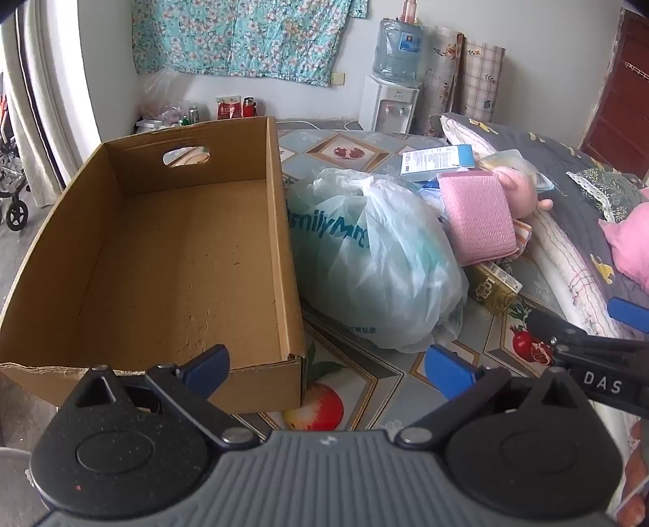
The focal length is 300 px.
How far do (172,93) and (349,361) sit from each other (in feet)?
6.564

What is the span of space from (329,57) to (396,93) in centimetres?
45.9

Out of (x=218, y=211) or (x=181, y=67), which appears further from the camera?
(x=181, y=67)

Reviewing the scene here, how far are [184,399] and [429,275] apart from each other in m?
0.239

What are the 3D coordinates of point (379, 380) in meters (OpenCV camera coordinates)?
(0.050, 0.101, 0.289)

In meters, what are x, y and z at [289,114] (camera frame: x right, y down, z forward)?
(-0.256, -1.079, 1.775)

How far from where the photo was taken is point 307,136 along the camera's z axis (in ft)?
2.037

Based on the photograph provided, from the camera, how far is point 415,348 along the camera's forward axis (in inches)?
12.16

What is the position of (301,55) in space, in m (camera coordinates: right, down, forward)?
(-0.161, -1.323, 1.436)

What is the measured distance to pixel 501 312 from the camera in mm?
357

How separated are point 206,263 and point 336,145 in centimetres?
39.8

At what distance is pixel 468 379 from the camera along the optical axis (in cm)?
10.4

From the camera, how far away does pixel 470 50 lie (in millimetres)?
1317

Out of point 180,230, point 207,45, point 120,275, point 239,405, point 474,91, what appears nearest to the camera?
point 239,405

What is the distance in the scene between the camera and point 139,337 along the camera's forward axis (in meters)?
0.287

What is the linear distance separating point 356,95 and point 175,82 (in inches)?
45.90

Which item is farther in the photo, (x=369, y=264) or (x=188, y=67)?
(x=188, y=67)

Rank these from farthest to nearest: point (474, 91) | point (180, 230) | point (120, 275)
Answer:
point (474, 91)
point (180, 230)
point (120, 275)

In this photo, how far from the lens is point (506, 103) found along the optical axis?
170.7cm

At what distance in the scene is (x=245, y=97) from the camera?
5.313ft

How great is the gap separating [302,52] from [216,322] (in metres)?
1.774

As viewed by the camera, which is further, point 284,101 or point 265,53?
point 284,101

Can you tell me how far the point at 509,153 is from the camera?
0.455m
